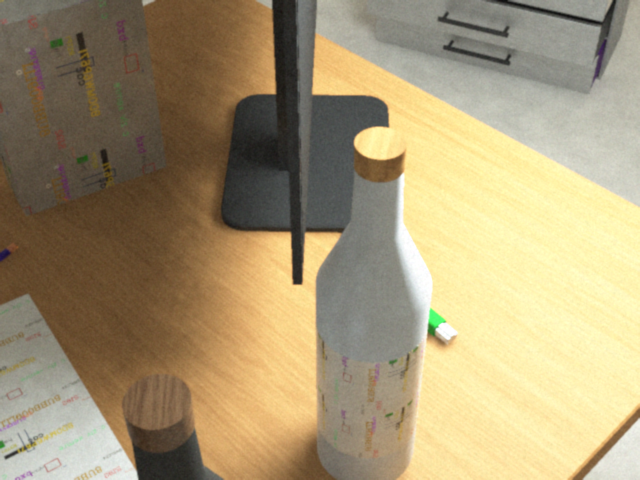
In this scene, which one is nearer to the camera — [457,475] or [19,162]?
[457,475]

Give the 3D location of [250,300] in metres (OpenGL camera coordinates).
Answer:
(-0.063, -0.055, -0.869)

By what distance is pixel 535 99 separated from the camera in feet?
6.951

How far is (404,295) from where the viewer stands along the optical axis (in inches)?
23.58

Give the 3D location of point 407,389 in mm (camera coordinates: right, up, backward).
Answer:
(60, -103, -660)

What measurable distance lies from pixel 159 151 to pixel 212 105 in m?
0.123

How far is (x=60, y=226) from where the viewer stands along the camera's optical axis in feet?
3.088

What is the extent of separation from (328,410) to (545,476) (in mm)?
185

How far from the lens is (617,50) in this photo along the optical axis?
2.260 meters

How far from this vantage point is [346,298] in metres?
0.600

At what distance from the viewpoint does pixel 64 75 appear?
877 mm

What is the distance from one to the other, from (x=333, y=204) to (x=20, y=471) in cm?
38.5

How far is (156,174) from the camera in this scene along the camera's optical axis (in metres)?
0.998

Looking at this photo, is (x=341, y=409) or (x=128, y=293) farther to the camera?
(x=128, y=293)

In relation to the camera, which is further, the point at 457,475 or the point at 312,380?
the point at 312,380

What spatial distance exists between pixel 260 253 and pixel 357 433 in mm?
275

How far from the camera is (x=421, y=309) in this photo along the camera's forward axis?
611 millimetres

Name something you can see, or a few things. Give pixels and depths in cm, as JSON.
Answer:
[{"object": "bottle", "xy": [371, 324], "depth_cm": 60.0}]
